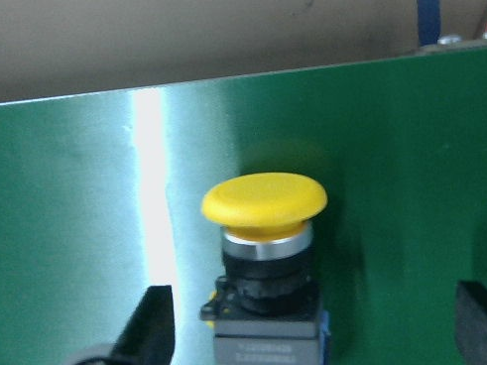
- Is the yellow cap at column 261, row 206 less than 20 mm from the gripper's fingertips? Reply YES or NO.
= NO
